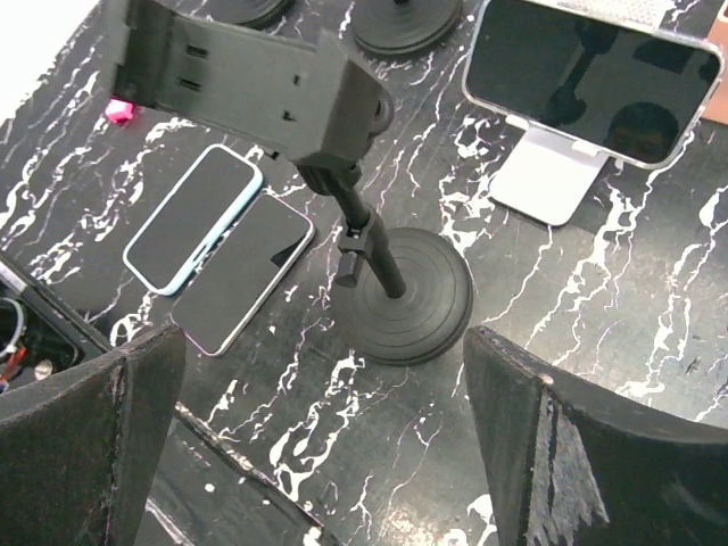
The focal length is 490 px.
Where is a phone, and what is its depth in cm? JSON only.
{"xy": [200, 207], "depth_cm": 48.0}
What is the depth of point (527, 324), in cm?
36.0
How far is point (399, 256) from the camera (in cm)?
38.5
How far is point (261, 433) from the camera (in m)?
0.393
